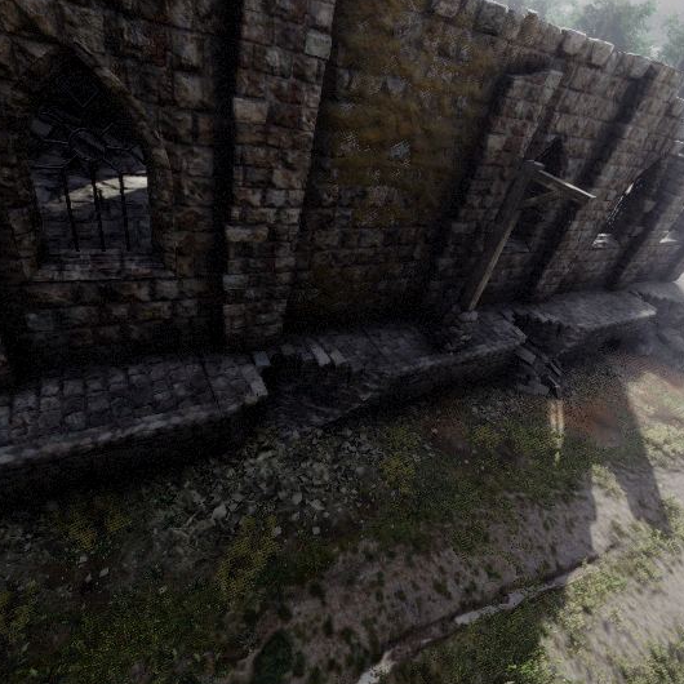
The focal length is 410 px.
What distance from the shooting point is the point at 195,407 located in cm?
755

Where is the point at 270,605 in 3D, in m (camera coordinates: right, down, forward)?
(-1.06, 3.96, 6.46)

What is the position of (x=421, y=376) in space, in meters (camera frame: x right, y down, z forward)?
(1.94, 0.81, 10.00)

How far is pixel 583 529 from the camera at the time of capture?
8.90 metres

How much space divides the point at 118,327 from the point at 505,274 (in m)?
10.4

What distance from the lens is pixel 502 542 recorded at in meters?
8.11

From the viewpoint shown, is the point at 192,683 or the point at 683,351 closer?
the point at 192,683

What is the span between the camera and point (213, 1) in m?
5.21

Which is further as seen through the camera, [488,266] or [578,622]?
[488,266]

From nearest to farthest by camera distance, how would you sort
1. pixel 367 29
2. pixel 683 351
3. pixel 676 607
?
pixel 367 29, pixel 676 607, pixel 683 351

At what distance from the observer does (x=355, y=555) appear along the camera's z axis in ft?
24.1

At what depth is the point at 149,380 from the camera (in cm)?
793

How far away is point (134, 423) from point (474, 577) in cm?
650

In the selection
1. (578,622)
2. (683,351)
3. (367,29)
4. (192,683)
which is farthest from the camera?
(683,351)

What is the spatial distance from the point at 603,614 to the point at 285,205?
9.34 meters

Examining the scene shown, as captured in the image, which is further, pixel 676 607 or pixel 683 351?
pixel 683 351

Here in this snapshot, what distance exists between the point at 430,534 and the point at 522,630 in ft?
6.60

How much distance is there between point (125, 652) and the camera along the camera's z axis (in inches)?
216

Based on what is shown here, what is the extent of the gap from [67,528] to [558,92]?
12.5m

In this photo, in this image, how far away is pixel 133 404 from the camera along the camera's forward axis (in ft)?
24.4

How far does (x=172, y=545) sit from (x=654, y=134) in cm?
1561

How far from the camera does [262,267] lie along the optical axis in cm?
786

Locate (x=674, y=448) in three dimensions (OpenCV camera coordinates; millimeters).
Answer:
(9674, 3078, 11765)
